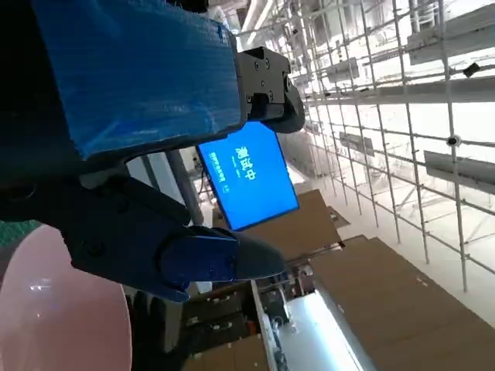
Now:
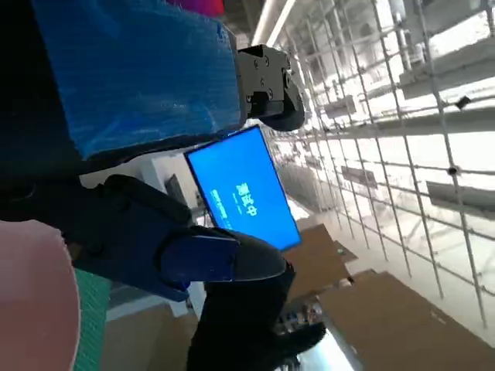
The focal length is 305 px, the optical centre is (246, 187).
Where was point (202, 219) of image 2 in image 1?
[199, 181]
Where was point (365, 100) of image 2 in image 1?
[369, 64]
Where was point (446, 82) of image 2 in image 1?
[457, 47]
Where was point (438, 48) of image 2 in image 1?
[451, 9]
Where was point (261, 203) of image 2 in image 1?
[261, 168]
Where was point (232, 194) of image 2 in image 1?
[231, 157]
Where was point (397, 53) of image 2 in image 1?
[407, 13]
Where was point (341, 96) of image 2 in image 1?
[344, 58]
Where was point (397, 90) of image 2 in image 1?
[404, 54]
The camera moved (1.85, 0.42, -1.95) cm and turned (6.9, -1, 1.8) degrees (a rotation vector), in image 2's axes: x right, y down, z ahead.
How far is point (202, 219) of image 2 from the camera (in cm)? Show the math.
Match in image 1: (199, 181)
Lens distortion: small
With the camera's turn undone = (199, 181) rotated by (-6.9, 1, -1.8) degrees = (205, 219)
Parallax in x = 205 - 202 = 3 px, too small to triangulate
Depth ~ 145.7 cm
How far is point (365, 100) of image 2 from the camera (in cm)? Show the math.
Match in image 1: (369, 64)
Lens distortion: small
With the camera's turn undone = (369, 64) rotated by (-6.9, 1, -1.8) degrees = (367, 101)
Parallax in x = 367 - 365 = 2 px, too small to triangulate
Depth ~ 391.1 cm
